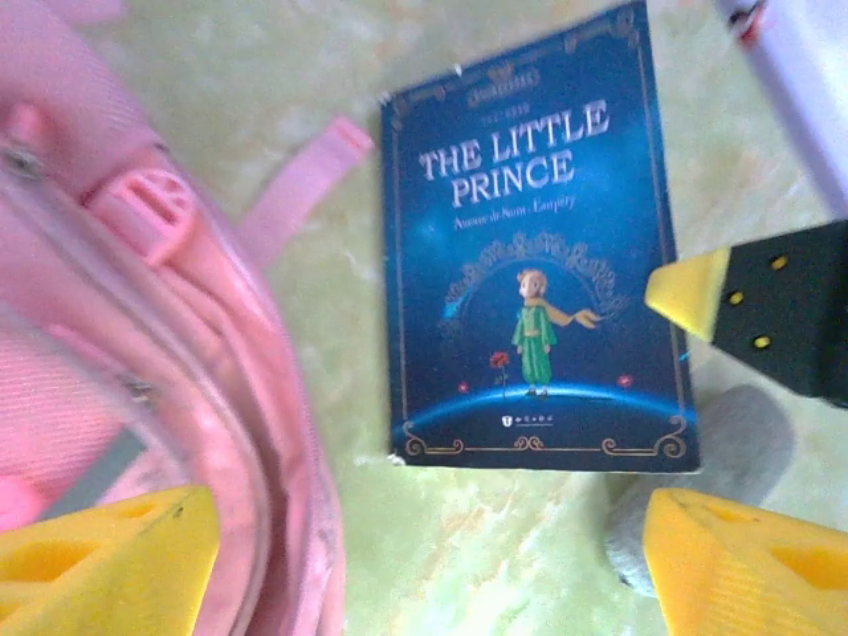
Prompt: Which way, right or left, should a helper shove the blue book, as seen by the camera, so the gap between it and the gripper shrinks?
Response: left

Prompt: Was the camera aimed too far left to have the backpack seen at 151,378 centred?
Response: no

